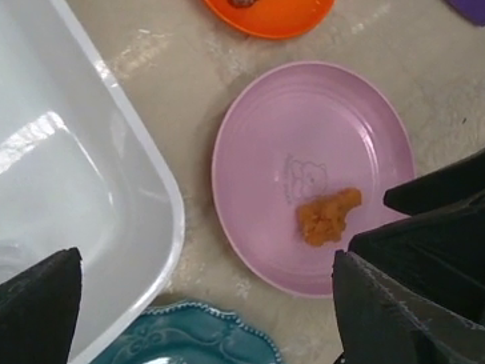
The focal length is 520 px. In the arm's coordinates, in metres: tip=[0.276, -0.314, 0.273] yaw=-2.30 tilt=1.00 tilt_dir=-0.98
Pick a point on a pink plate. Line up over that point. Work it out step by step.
Pink plate: at (309, 131)
Where the gripper would land: (93, 243)
Gap right in the picture ≈ 0.185 m
Gap up in the picture ≈ 0.099 m
Picture right, in the arm's axes = (cos(yaw), sin(yaw)) = (cos(-2.30), sin(-2.30)) = (-0.666, -0.746)
Picture up, in the arm's axes = (-sin(yaw), cos(yaw)) = (0.746, -0.666)
Move = gap right × picture right + gap up × picture up = 0.185 × (-0.666, -0.746) + 0.099 × (0.746, -0.666) = (-0.049, -0.204) m
New position = tip + move = (0.276, -0.314) + (-0.049, -0.204) = (0.227, -0.518) m
Length of the move = √((-0.049)² + (-0.204)²) = 0.210 m
Lined up already (within 0.02 m)? 0.210 ≥ 0.02, so no
